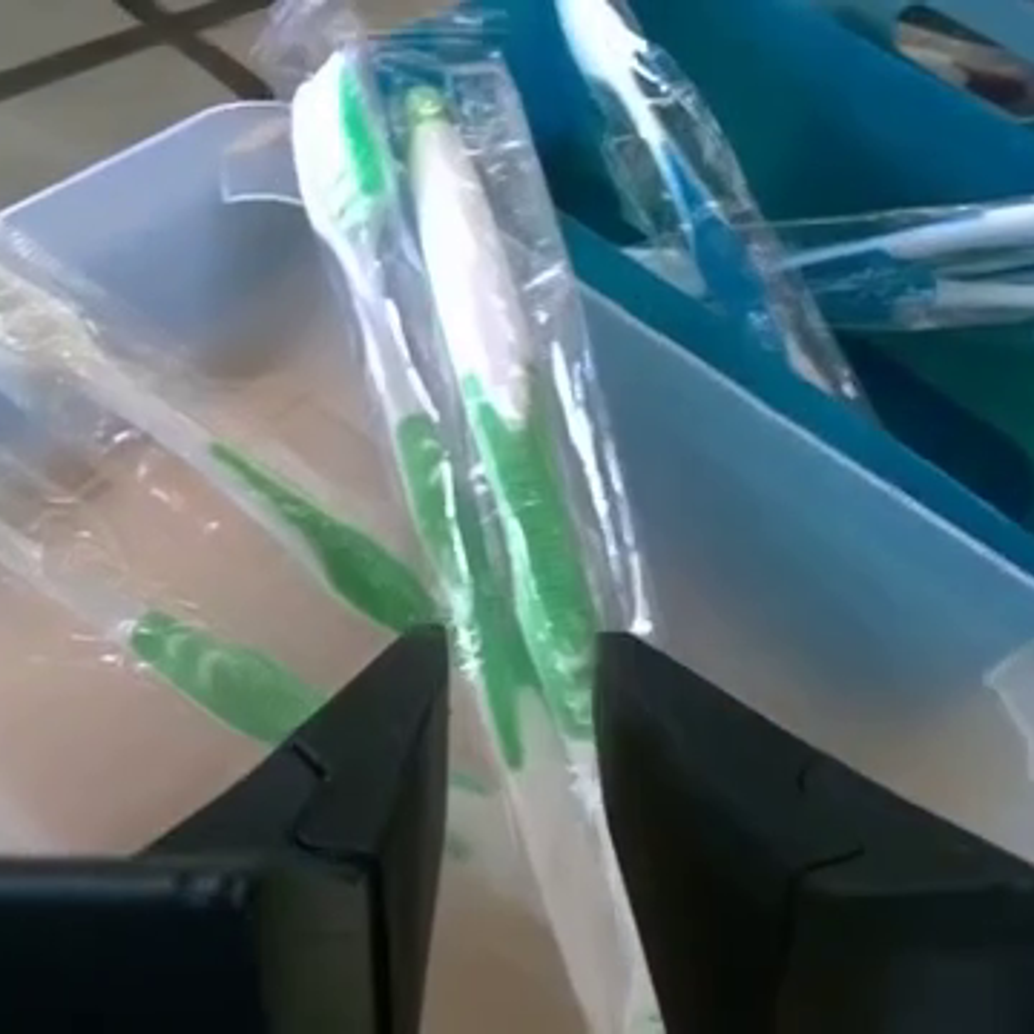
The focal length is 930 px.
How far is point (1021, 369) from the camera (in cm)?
24.9
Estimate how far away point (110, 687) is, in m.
0.177
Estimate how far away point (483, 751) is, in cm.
15.0
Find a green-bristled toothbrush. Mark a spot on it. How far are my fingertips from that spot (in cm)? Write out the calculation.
Where the fingertips would meet: at (522, 687), depth ≈ 11.0 cm
Green-bristled toothbrush: at (337, 139), depth ≈ 16.0 cm
Forward = object depth - fingertip depth = 16.0 - 11.0 = 5.0 cm
Right of the fingertips ≈ -2.7 cm
Down from the fingertips ≈ -8.6 cm
Total distance = √(forward² + right² + down²) = √(5.0² + (-2.7)² + (-8.6)²) = 10.3 cm
